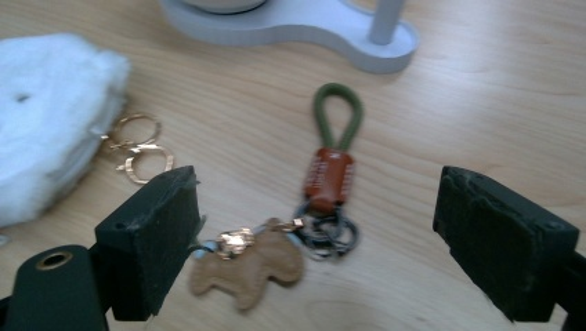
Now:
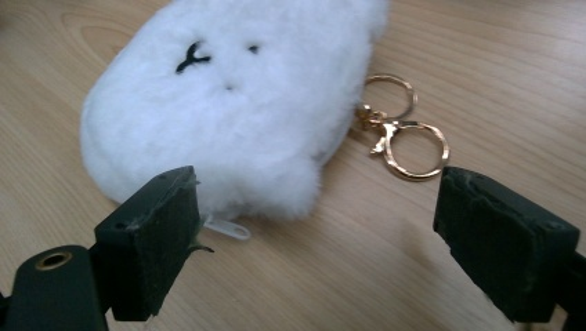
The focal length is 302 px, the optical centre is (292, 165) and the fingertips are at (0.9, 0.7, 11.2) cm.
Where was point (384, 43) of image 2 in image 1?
[149, 91]
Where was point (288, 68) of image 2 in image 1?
[39, 111]
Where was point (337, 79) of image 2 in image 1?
[70, 118]
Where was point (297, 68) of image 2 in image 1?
[46, 111]
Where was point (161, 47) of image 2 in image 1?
out of view
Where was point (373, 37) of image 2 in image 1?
[111, 89]
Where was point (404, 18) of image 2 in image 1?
[167, 72]
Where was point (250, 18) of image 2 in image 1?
[20, 76]
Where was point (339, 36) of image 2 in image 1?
[78, 89]
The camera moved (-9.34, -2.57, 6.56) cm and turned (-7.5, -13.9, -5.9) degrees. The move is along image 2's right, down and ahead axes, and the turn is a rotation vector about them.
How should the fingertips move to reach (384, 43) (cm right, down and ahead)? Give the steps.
Match in image 1: (149, 91)
Lens distortion: small
With the camera's turn undone = (149, 91) rotated by (7.5, 13.9, 5.9) degrees = (237, 45)
Shift in x = 237 - 384 = -147 px
Pixels from centre = 237 - 292 = -55 px
Depth = (focal length * move right - pixels from centre * move ahead) / shift = (302 * (-9.34) - (-55) * 6.56) / (-147) = (-2820.68 - (-360.8)) / (-147) = -2459.88 / (-147) = 16.7 cm
Right of the camera = (x - centre x) * depth / focal length = (384 - 292) * 16.7 / 302 = 5.1 cm
Down from the camera = (y - centre y) * depth / focal length = (43 - 165) * 16.7 / 302 = -6.7 cm
Offset = (right, down, depth) - fingertips = (5.1, -6.7, 16.7) - (0.9, 0.7, 11.2) = (4.2, -7.4, 5.5) cm
Between the fingers? no
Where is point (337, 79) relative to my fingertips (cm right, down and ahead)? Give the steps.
Match in image 1: (70, 118)
Lens distortion: small
With the camera's turn undone = (70, 118) rotated by (7.5, 13.9, 5.9) degrees = (170, 68)
Shift in x = 170 - 337 = -167 px
Pixels from centre = 170 - 292 = -122 px
Depth = (focal length * move right - pixels from centre * move ahead) / shift = (302 * (-9.34) - (-122) * 6.56) / (-167) = (-2820.68 - (-800.32)) / (-167) = -2020.36 / (-167) = 12.1 cm
Right of the camera = (x - centre x) * depth / focal length = (337 - 292) * 12.1 / 302 = 1.8 cm
Down from the camera = (y - centre y) * depth / focal length = (79 - 165) * 12.1 / 302 = -3.4 cm
Offset = (right, down, depth) - fingertips = (1.8, -3.4, 12.1) - (0.9, 0.7, 11.2) = (0.9, -4.1, 0.9) cm
Between the fingers? no
